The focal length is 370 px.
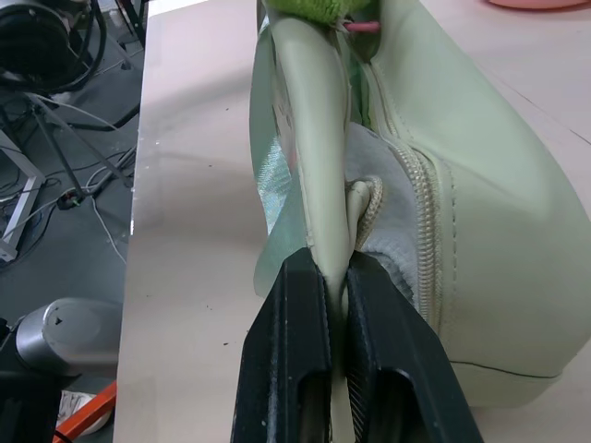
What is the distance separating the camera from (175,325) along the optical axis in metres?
0.247

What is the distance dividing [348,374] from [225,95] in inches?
16.62

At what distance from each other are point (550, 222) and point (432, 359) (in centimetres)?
5.1

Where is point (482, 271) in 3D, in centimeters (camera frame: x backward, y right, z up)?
(-8.5, 4.4, -1.2)

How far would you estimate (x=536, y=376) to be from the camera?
0.331ft

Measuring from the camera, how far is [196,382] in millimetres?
220

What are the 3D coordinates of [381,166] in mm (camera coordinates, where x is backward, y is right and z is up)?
(-95, 23, 15)

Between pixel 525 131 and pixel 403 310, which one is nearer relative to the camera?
pixel 403 310

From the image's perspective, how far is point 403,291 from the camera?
88mm

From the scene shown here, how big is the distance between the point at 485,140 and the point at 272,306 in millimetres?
70

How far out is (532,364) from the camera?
3.80 inches

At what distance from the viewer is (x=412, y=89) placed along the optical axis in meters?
0.122

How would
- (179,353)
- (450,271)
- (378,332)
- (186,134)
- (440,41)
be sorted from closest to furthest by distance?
(378,332), (450,271), (440,41), (179,353), (186,134)

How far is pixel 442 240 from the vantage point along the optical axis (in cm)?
8.3

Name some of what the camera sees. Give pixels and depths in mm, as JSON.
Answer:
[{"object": "strap", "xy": [319, 185], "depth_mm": 81}, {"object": "zipper", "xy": [421, 197], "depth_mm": 83}]

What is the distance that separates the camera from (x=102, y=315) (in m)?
0.422

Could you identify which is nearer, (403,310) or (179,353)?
(403,310)

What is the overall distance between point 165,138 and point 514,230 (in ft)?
1.245
